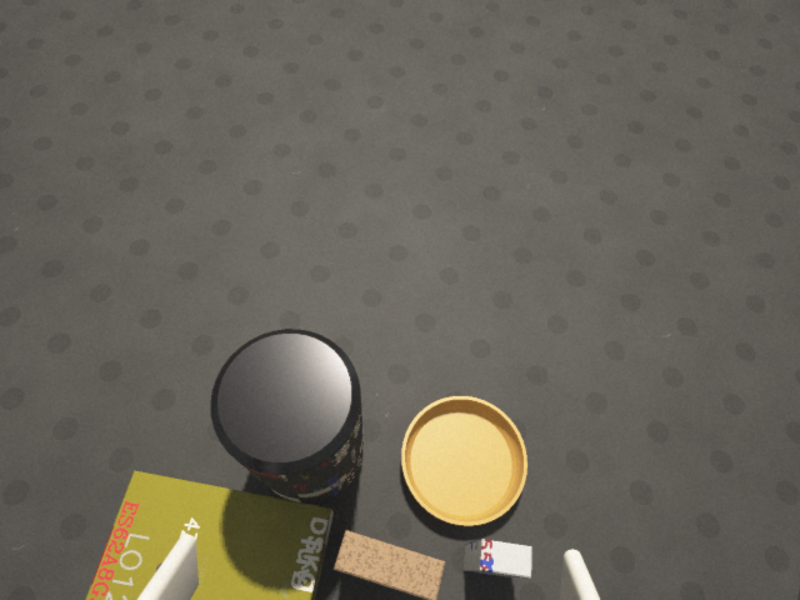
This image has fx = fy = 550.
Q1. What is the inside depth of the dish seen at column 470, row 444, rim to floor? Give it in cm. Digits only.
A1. 1.4

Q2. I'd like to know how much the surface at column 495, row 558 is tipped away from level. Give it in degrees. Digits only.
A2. 0

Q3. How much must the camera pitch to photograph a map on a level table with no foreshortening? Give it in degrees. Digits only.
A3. 26

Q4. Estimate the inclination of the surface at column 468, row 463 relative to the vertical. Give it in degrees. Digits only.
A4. 90

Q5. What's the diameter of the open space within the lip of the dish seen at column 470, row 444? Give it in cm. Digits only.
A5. 7.3

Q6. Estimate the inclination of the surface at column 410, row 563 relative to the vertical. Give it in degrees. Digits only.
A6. 90

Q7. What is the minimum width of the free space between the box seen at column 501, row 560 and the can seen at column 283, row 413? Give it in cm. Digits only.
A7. 7.7

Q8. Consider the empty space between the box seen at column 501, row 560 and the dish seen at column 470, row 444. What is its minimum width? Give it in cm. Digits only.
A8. 0.9

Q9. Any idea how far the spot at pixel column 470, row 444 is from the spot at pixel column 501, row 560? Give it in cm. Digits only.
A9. 8.7

